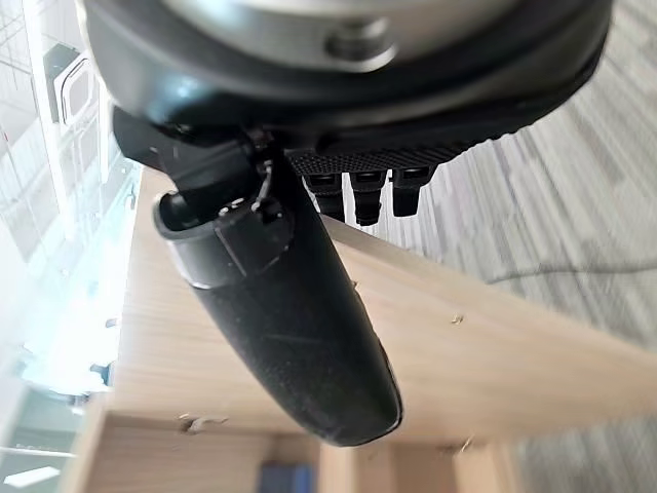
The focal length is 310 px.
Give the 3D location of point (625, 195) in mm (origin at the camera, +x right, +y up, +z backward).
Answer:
(640, 130, -656)

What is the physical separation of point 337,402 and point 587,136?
39.29 inches

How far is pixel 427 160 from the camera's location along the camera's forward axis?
79mm

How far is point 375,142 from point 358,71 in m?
0.01

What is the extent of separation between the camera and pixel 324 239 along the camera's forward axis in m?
0.07

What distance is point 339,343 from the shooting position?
67 millimetres

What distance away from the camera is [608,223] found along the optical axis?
67.2cm

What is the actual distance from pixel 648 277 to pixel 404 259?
72.8 centimetres

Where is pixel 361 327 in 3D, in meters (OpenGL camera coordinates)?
(0.008, -0.017, -0.074)

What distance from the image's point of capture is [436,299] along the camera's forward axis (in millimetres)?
163

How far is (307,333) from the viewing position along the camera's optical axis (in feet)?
0.21

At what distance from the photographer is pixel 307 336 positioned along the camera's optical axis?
64 millimetres

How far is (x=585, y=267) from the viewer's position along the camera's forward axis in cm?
69.0

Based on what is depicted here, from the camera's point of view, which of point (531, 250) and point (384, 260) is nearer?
point (384, 260)

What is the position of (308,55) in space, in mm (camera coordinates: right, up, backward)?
(-3, 29, -44)

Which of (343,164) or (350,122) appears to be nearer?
(350,122)

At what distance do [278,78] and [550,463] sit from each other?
0.91m

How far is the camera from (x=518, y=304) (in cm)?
16.9

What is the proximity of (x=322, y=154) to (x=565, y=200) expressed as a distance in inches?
36.61

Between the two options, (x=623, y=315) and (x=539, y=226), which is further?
(x=539, y=226)

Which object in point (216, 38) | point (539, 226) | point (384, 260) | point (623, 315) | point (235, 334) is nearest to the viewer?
point (216, 38)

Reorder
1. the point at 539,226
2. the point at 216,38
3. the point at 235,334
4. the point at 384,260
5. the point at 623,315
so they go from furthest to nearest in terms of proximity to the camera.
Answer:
the point at 539,226
the point at 623,315
the point at 384,260
the point at 235,334
the point at 216,38

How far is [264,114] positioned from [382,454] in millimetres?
671
